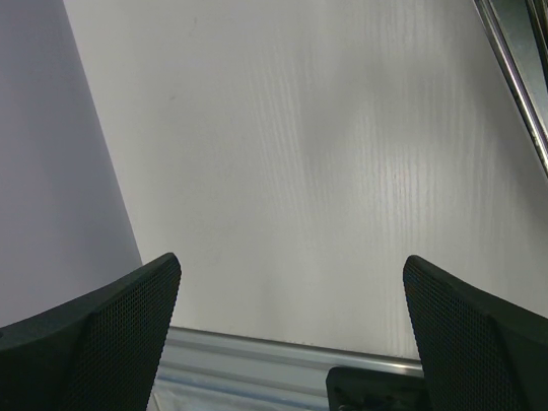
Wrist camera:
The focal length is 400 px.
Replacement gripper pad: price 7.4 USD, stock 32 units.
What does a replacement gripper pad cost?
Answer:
7.4 USD
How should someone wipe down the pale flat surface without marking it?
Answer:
Gently, with a soft cloth
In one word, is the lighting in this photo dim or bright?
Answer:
Dim
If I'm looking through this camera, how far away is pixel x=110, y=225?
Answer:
35.9 centimetres
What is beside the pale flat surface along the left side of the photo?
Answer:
A plain grey-lavender area lies next to it.
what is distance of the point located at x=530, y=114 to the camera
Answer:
19.7 centimetres
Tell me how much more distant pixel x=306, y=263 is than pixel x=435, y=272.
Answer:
17.0 centimetres
